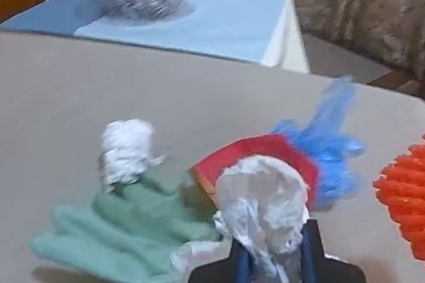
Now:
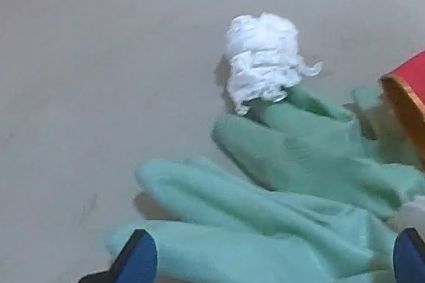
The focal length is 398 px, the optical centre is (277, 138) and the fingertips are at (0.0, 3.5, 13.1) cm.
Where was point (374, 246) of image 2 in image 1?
[167, 268]
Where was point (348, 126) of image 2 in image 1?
[172, 198]
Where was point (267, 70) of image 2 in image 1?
[126, 162]
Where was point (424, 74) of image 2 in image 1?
[216, 166]
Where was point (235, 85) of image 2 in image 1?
[106, 172]
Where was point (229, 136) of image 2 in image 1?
[101, 205]
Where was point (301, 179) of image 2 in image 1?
[138, 229]
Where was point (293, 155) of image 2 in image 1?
[135, 217]
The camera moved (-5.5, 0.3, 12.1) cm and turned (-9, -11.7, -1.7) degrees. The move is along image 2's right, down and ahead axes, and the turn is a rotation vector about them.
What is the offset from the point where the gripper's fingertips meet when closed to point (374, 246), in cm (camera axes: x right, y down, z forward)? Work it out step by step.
In image 1: (167, 268)
Lens distortion: too large to triangulate
Estimated depth ≈ 13.9 cm
Right of the camera ≈ 3.6 cm
Down from the camera ≈ 4.0 cm
From the fingertips = (right, down, depth) − fingertips = (3.6, 4.0, 13.9) − (0.0, 3.5, 13.1) = (3.6, 0.5, 0.8) cm
Between the fingers? maybe
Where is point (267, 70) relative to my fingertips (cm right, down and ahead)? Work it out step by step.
In image 1: (126, 162)
Lens distortion: too large to triangulate
Estimated depth ≈ 22.2 cm
Right of the camera = (x − centre x) × depth / focal length = (267 − 277) × 22.2 / 398 = -0.6 cm
Down from the camera = (y − centre y) × depth / focal length = (70 − 138) × 22.2 / 398 = -3.8 cm
From the fingertips = (right, down, depth) − fingertips = (-0.6, -3.8, 22.2) − (0.0, 3.5, 13.1) = (-0.6, -7.3, 9.1) cm
Between the fingers? no
